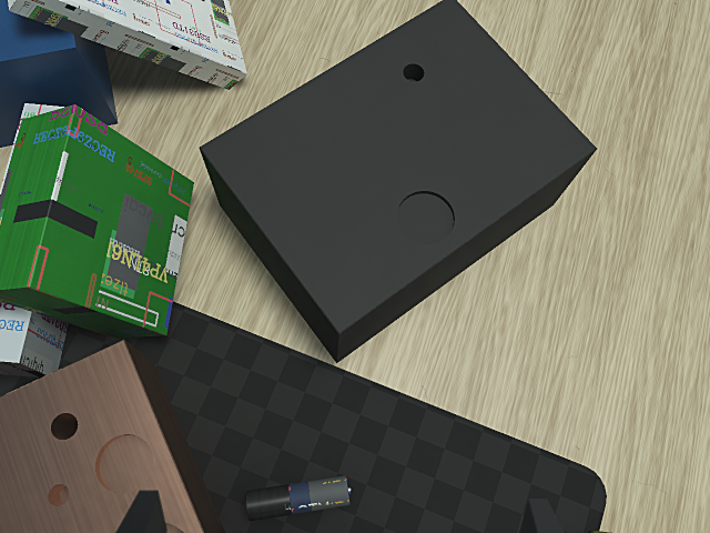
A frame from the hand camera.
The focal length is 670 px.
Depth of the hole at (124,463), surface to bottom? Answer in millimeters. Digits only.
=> 5
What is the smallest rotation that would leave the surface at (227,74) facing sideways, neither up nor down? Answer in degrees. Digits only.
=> 0
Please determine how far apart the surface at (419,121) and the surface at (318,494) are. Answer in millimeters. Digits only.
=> 190
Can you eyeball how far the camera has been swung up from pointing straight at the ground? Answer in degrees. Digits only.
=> 19
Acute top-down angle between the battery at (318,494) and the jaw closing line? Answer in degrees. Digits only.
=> 10
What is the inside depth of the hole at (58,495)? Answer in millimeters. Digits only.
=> 13
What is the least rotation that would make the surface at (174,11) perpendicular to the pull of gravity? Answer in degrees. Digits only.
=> 46
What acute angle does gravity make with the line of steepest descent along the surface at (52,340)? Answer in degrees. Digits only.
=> 0
